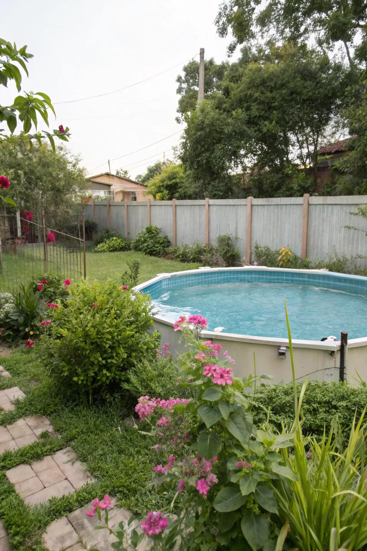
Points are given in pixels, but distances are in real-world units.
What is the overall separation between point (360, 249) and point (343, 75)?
760 centimetres

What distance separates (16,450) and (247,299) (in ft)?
18.1

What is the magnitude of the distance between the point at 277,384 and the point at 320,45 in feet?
44.7

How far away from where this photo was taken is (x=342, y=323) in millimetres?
6074

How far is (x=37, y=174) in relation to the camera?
13.2 meters

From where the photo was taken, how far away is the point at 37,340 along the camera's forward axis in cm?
468

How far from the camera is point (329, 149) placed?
14.3 meters

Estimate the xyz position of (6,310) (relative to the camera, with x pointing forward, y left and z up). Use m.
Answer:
(5.29, 2.40, -0.48)

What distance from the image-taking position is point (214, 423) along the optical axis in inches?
53.9

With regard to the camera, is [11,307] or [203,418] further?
[11,307]

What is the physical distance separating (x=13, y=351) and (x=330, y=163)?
13.2m

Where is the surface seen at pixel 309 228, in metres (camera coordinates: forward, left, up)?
(9.63, -3.13, 1.16)

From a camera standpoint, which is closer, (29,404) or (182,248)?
(29,404)

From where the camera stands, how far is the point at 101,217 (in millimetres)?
17375

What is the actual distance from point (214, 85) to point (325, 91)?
7.59 meters

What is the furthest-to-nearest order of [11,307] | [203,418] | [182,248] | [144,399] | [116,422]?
[182,248]
[11,307]
[116,422]
[144,399]
[203,418]

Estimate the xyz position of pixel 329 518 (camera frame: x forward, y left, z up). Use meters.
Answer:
(1.36, -0.51, -0.85)

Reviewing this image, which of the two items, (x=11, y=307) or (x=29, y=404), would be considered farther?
(x=11, y=307)

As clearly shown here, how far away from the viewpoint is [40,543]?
6.48ft

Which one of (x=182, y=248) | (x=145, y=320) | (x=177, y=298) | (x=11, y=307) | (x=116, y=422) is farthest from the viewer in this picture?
(x=182, y=248)

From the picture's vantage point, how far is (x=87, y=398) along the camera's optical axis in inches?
136

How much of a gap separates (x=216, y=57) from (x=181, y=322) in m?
23.0

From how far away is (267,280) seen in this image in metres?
9.23
